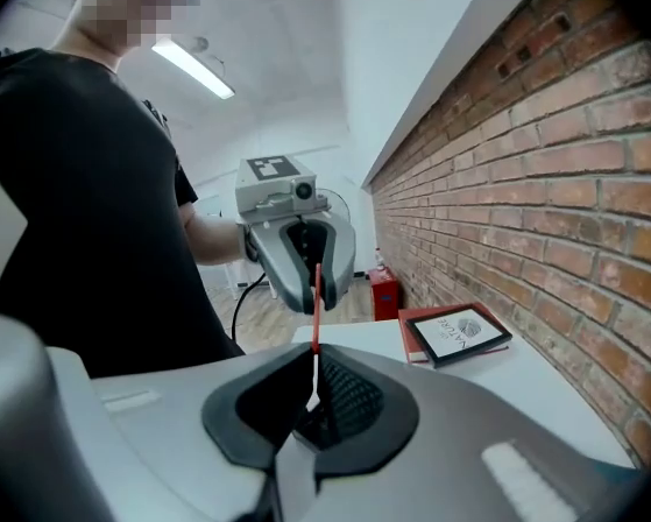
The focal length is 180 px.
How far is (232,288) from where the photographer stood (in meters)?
2.573

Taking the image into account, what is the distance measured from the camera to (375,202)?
2228mm

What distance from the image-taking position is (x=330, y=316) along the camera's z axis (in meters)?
1.818

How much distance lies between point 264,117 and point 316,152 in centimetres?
109.6

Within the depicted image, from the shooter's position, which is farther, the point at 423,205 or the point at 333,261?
the point at 423,205

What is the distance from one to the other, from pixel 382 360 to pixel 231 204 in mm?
3153

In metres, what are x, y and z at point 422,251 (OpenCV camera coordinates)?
(0.571, -0.057, 0.963)

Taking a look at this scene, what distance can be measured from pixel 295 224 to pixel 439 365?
34.9cm

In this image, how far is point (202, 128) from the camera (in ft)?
7.518

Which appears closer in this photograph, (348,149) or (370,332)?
(370,332)

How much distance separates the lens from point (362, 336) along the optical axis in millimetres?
453

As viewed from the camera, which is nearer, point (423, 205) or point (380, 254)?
point (423, 205)

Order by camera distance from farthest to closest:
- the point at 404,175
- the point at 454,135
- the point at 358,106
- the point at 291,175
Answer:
the point at 358,106, the point at 404,175, the point at 454,135, the point at 291,175

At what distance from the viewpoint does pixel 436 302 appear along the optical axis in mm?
817

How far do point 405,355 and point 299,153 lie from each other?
2814mm

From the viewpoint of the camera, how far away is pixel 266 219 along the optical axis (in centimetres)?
16.5

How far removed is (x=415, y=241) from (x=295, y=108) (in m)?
2.783

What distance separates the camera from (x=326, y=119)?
2.257 meters

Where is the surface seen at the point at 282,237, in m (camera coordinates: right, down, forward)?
(-0.037, -0.020, 0.145)

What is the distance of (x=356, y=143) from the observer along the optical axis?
6.136 ft

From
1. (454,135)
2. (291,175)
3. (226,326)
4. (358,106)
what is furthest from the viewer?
(226,326)

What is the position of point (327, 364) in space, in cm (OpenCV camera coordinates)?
(0.2, 6.2, 9.7)

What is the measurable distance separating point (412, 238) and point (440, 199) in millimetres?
441
